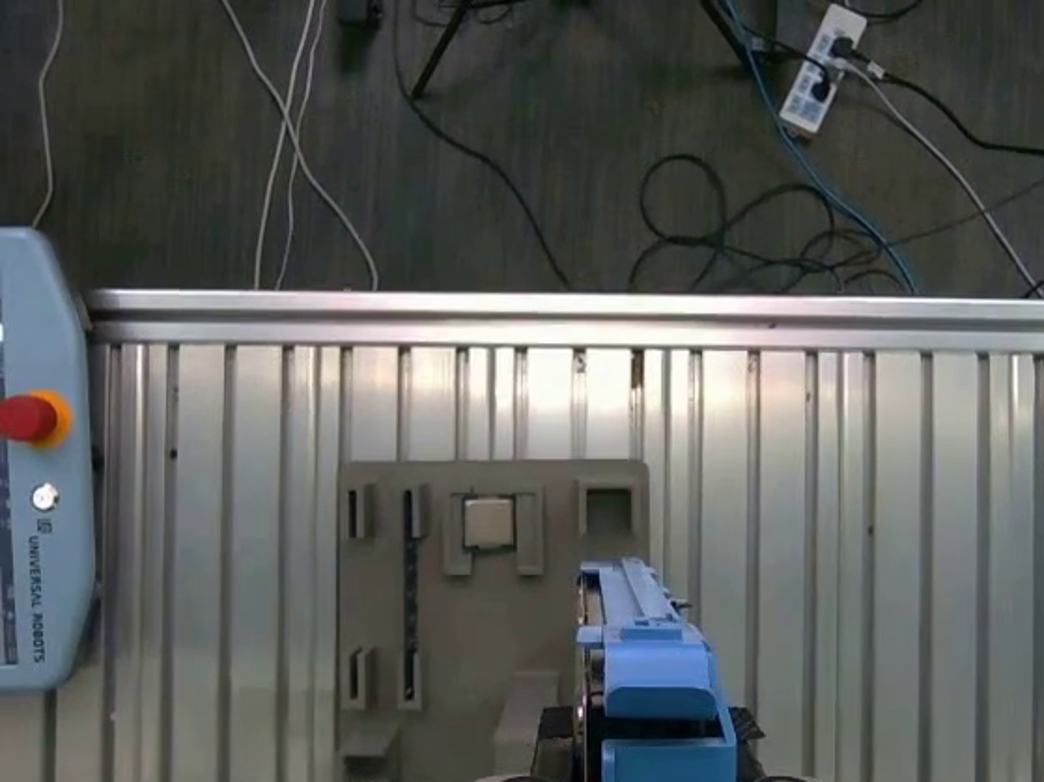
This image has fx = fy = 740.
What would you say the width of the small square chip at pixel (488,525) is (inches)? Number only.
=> 1.3
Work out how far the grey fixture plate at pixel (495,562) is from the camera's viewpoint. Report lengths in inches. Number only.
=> 19.5
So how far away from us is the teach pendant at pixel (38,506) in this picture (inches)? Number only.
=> 18.3
